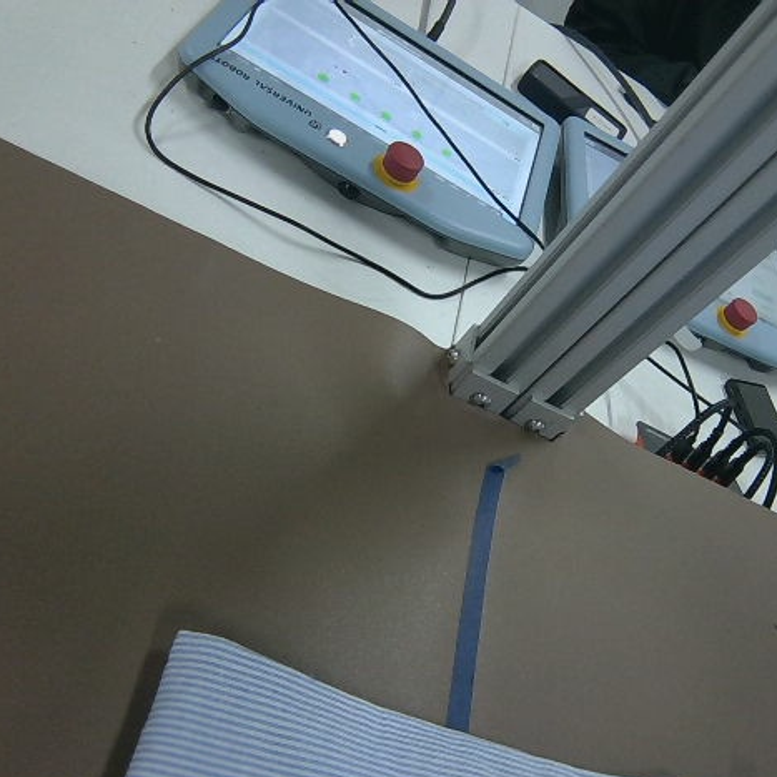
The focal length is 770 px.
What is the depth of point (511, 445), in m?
0.390
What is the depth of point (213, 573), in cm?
28.3
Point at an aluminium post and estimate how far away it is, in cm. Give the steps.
Position in the image: (663, 218)
Edges: (660, 122), (769, 250)
Apparent span = sqrt((769 - 660)**2 + (250 - 122)**2) = 168 px
Real span ~ 6.4 cm
Depth = focal length * real span / apparent span = 770 * 6.4 / 168 = 29.3 cm
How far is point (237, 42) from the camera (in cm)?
57.0
